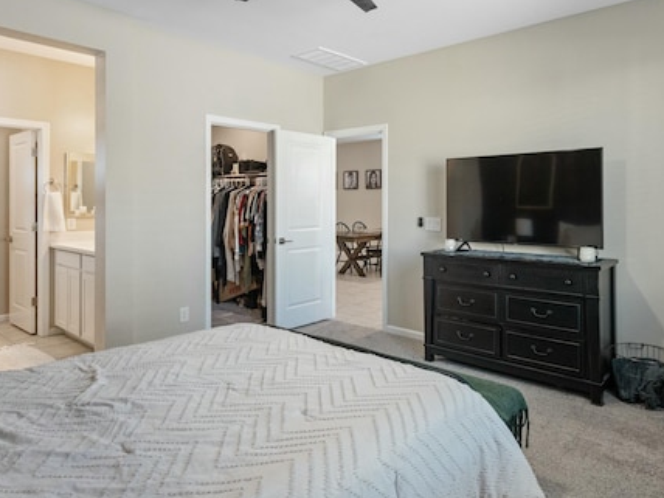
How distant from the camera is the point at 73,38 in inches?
136

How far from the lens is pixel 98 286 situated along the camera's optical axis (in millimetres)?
3755

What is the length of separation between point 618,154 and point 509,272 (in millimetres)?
1119

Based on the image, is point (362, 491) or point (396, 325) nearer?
point (362, 491)

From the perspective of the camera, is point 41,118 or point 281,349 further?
point 41,118

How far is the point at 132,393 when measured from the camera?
1.60 metres

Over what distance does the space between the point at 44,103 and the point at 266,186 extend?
2260mm

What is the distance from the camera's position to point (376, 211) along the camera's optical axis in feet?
30.6

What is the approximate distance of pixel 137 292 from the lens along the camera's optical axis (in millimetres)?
3902

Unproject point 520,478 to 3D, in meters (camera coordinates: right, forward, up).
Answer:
(0.61, 1.53, -0.74)

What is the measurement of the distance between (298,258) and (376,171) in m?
4.86

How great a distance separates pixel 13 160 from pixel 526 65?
507 centimetres

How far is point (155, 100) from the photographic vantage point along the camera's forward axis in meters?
3.94

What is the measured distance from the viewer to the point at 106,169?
365 cm

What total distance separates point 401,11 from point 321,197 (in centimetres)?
218

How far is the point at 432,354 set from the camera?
12.6ft

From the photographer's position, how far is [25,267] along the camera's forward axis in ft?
16.4

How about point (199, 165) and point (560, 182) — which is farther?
point (199, 165)

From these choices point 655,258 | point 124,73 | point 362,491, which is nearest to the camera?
point 362,491

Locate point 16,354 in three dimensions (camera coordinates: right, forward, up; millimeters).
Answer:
(-2626, 4234, -878)

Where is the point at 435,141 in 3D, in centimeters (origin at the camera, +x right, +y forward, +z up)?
(94, 429, 97)

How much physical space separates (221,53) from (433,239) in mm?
2540

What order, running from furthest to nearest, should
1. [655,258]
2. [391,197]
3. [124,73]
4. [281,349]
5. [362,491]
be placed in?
[391,197] → [124,73] → [655,258] → [281,349] → [362,491]
